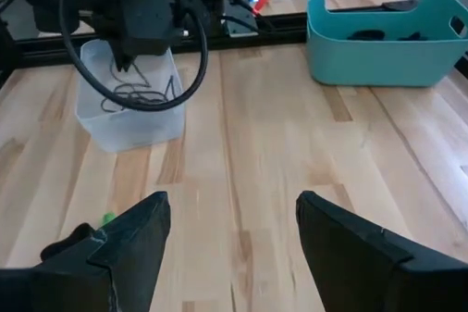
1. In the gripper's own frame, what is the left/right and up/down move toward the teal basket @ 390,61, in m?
right 0.223 m; up 0.032 m
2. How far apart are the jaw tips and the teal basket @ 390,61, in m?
about 0.381 m
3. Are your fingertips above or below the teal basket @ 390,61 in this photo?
below
